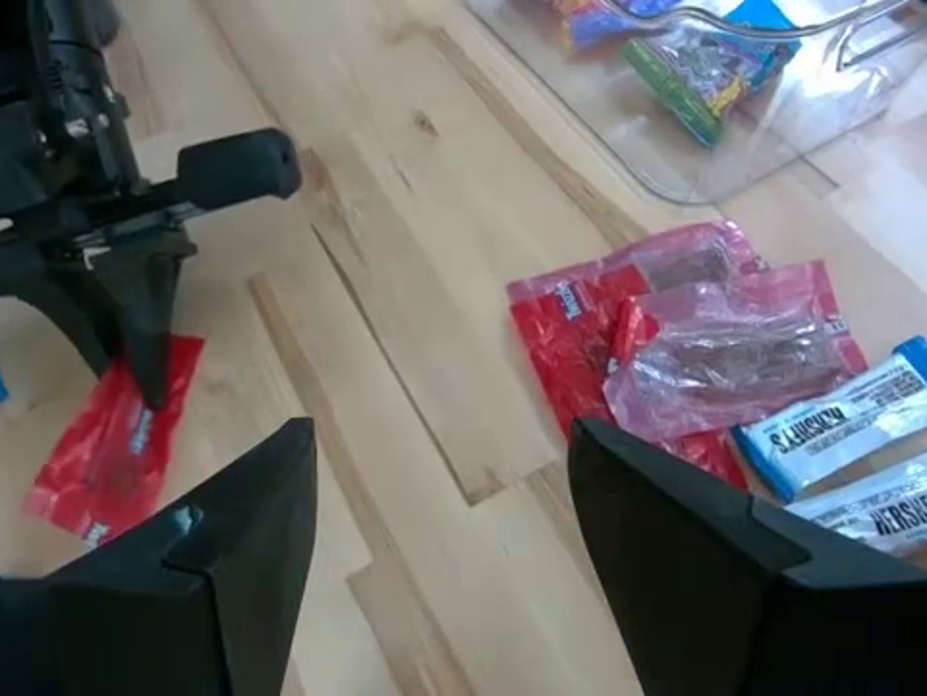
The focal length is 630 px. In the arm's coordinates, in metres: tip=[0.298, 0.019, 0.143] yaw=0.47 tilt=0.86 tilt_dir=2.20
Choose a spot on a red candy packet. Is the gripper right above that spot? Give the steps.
Red candy packet: at (101, 476)
Spot straight below the gripper: (500, 575)
Error right in the image ≈ -0.167 m
Error up in the image ≈ 0.040 m
Image right, in the arm's axes = (cos(yaw), sin(yaw)) = (cos(0.47), sin(0.47)) = (0.892, 0.453)
Image up, in the arm's axes = (-sin(yaw), cos(yaw)) = (-0.453, 0.892)
Move = error right * image right + error up * image up = -0.167 * (0.892, 0.453) + 0.040 * (-0.453, 0.892) = (-0.167, -0.040) m
Target = tip + move = (0.298, 0.019) + (-0.167, -0.040) = (0.131, -0.021) m
Length of the move = sqrt((-0.167)^2 + (-0.040)^2) = 0.172 m
Lined up (within 0.02 m)? 0.172 >= 0.02, so no
